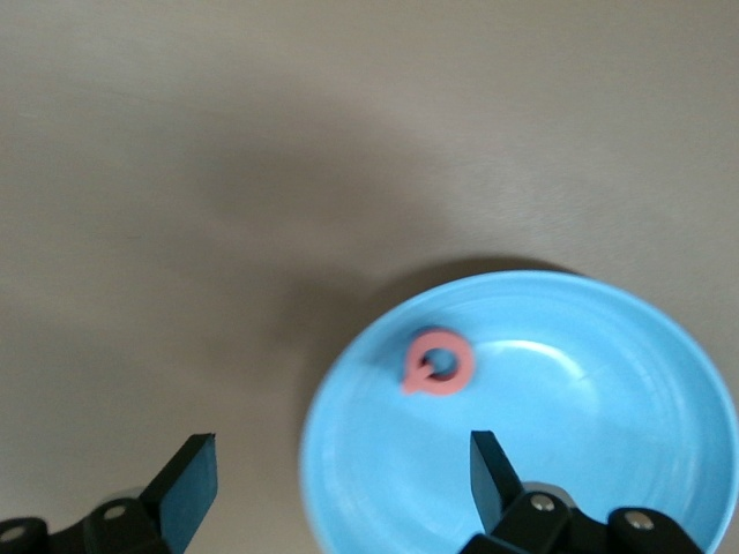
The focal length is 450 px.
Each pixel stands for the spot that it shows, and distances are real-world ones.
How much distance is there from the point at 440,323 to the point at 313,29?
0.144 m

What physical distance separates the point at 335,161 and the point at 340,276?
0.179 ft

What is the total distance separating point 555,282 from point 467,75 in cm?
9.8

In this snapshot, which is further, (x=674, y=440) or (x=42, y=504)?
(x=42, y=504)

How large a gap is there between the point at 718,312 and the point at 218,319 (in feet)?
0.796

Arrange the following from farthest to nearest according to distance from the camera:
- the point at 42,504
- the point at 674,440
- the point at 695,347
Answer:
the point at 42,504
the point at 674,440
the point at 695,347

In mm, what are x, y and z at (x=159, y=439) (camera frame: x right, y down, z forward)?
(-115, 87, 240)

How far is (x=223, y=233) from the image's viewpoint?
0.217 m

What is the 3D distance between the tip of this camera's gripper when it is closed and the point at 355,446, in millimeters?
62

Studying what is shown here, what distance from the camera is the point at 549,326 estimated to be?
206 mm

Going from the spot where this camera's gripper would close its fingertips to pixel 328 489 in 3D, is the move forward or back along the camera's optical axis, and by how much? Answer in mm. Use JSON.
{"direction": "forward", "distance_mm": 56}

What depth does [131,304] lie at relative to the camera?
8.90 inches

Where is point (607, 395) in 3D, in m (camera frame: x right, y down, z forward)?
(0.113, 0.056, 0.213)

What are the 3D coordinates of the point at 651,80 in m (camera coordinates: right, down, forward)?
(0.122, -0.087, 0.193)

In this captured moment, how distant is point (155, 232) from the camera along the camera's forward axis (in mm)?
218

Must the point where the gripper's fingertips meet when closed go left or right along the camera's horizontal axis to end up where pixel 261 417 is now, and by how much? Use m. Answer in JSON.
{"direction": "left", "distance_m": 0.047}

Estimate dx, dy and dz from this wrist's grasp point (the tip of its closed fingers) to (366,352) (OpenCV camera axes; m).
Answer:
(0.008, -0.026, 0.040)

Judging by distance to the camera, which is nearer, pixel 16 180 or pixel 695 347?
pixel 695 347

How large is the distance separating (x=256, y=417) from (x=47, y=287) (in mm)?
126

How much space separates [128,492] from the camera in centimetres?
23.6

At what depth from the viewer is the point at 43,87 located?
0.208 meters

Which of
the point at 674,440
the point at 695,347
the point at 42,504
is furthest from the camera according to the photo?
the point at 42,504

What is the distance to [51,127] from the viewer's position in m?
0.211

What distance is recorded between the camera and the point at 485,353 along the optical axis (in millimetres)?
215

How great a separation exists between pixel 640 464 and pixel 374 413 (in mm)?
133

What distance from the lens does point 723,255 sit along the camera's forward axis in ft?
0.673
